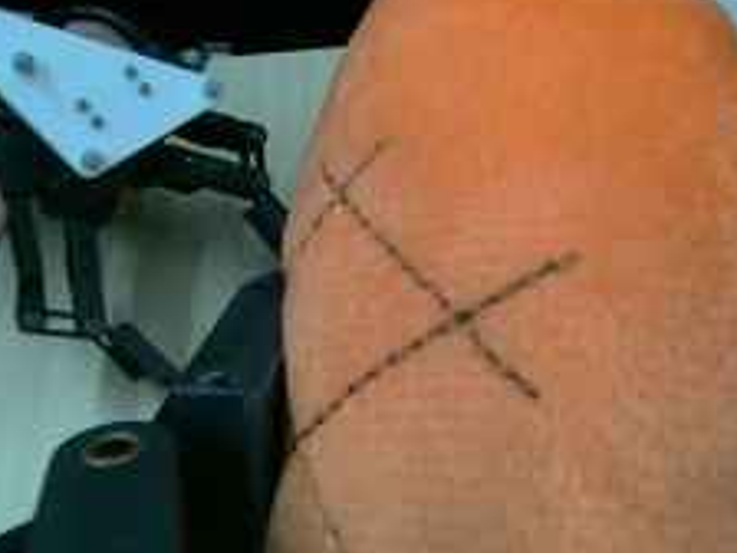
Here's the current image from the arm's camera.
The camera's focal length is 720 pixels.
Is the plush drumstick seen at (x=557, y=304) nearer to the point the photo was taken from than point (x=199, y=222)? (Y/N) Y.
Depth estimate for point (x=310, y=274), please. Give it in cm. 7.6
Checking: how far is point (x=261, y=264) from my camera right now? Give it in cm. 36.6
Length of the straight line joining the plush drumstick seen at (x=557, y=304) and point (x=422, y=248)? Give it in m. 0.014
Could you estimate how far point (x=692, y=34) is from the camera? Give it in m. 0.068
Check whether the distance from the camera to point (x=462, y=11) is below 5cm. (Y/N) N.
